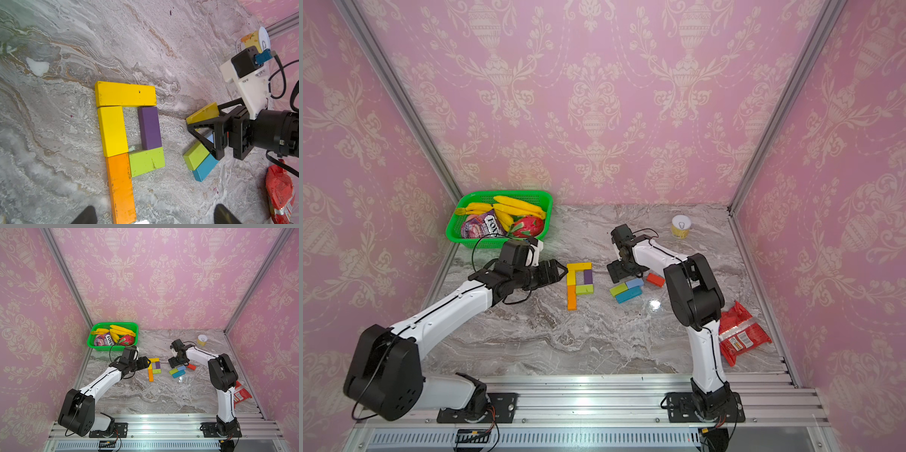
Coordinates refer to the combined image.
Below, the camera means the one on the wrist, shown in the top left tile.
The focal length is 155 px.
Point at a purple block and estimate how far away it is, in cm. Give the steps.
Position in the image: (148, 128)
Endpoints: (139, 129), (159, 126)
Span in the image = √((159 − 139)² + (129 − 126)²) = 20 px
Real span ≈ 3.1 cm
Depth = focal length × real span / span in the image = 155 × 3.1 / 20 = 24.0 cm
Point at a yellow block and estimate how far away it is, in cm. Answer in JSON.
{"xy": [203, 113], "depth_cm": 31.3}
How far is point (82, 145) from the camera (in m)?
0.193
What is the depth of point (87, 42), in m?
0.208
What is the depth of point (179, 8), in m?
0.325
